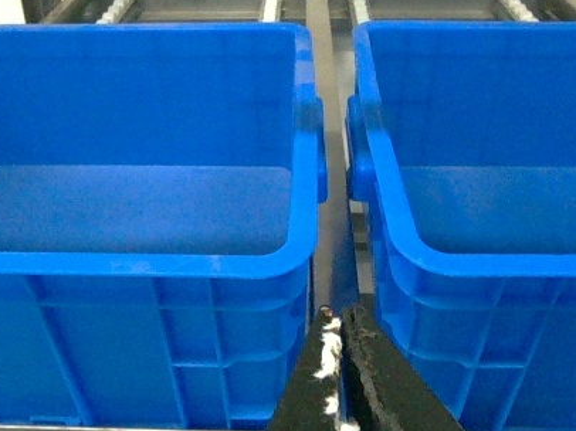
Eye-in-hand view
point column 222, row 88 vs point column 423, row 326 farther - point column 222, row 88
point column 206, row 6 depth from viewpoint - 44 inches
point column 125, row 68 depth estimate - 21 inches
